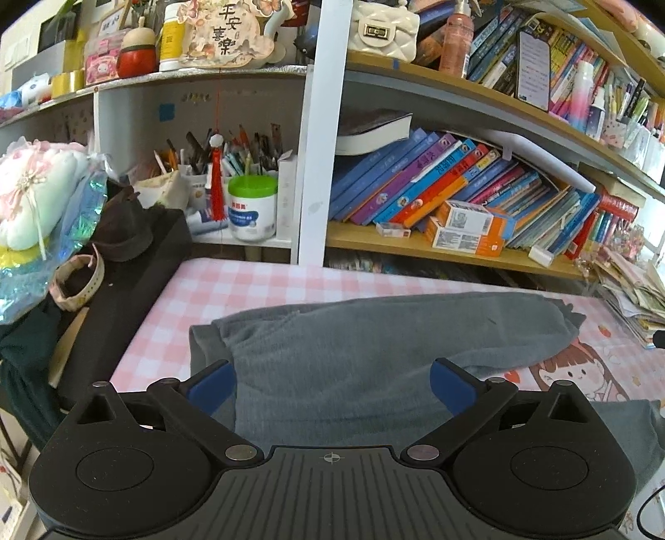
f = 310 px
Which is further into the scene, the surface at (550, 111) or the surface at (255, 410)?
The surface at (550, 111)
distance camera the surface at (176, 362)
30.2cm
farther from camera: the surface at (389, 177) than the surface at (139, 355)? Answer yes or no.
Yes
